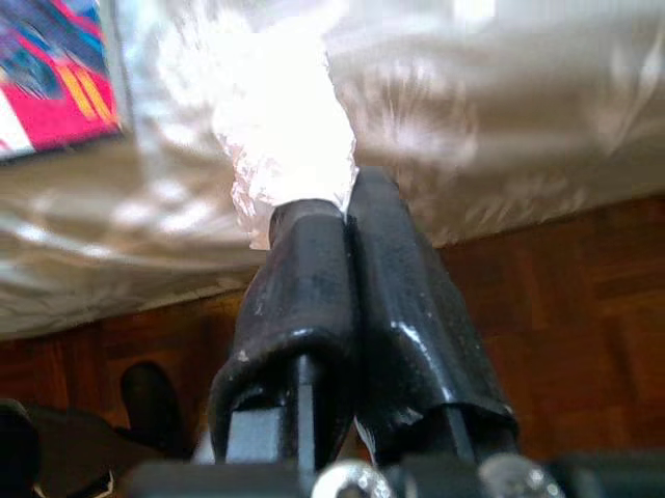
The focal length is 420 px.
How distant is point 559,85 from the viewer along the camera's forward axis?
0.248 metres

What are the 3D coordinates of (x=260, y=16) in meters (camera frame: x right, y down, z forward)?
(-0.044, -0.135, 0.244)

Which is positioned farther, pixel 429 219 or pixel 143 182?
pixel 429 219

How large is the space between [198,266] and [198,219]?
43 mm

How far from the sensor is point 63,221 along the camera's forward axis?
0.257 meters

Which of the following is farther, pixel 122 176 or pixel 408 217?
pixel 122 176

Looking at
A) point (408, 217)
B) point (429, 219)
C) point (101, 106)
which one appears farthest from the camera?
point (429, 219)

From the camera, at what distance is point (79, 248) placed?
0.875 feet

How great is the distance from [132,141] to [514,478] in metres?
0.257

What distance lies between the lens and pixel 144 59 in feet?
0.774

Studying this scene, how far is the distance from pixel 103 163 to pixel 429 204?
0.215 m

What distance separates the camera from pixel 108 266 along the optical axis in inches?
10.96

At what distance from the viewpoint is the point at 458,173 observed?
275 mm

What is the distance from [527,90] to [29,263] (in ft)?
1.088

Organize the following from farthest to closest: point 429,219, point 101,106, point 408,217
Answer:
point 429,219 → point 101,106 → point 408,217

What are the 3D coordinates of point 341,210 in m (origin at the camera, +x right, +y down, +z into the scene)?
(0.001, -0.007, 0.082)

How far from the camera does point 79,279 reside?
283 mm

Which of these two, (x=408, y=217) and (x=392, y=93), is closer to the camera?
(x=408, y=217)

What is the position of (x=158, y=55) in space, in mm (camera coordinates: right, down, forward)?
(-101, -108, 236)

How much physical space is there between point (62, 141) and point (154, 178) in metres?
0.052

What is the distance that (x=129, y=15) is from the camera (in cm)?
24.1

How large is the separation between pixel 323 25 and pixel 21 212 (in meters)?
0.216

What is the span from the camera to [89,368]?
0.708 m
